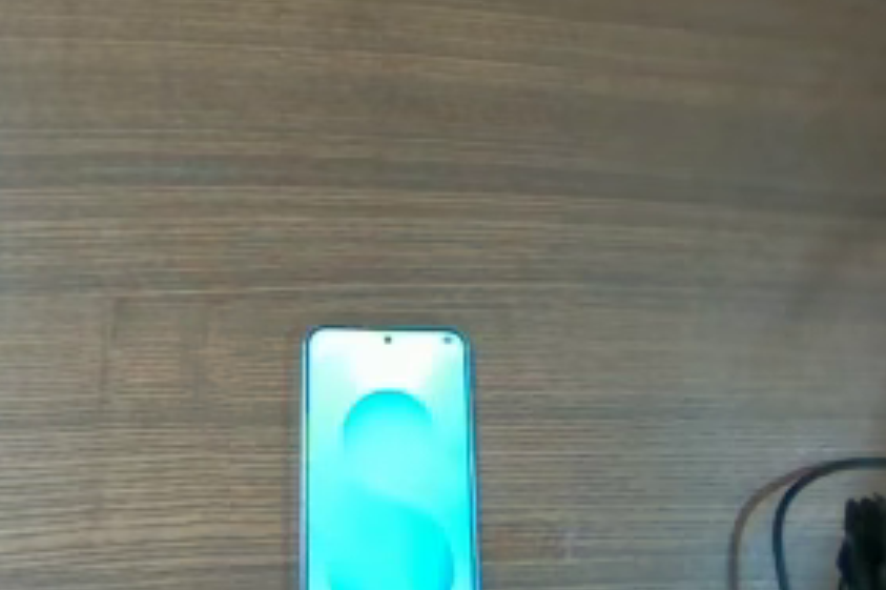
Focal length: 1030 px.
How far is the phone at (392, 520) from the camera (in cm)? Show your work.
Real size ≈ 7.0 cm
Edge pixels: (301, 520), (474, 520)
Size in the image = 474 - 301 = 173 px
Depth = focal length × real size / size in the image = 1030 × 7.0 / 173 = 41.7 cm
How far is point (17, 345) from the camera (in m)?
0.40
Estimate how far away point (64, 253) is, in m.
0.41
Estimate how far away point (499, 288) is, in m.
0.46
